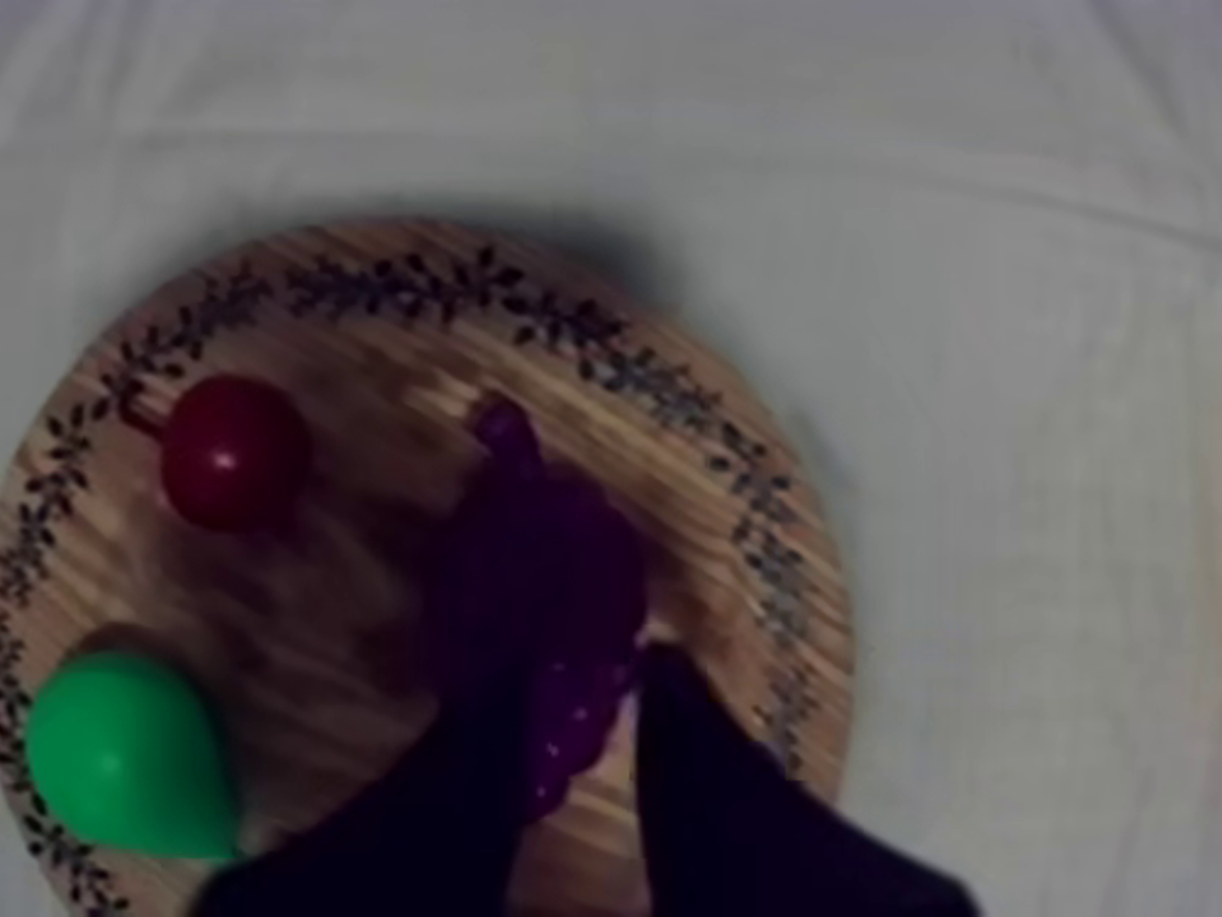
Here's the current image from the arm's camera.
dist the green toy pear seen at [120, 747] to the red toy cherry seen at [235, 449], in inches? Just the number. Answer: 3.8
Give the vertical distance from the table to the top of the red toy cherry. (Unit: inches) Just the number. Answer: 1.7
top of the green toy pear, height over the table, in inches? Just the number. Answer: 2.0
